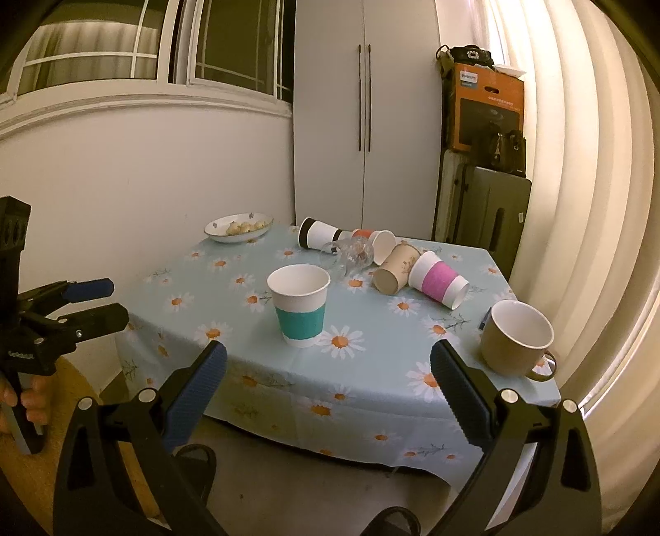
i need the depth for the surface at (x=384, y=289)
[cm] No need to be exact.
43 centimetres
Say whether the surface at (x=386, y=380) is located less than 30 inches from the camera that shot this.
Yes
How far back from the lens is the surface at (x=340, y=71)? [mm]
1285 millimetres
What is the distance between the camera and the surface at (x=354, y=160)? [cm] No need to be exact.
157 centimetres
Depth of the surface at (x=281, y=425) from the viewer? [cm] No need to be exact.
36 centimetres
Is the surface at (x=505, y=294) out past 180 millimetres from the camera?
Yes
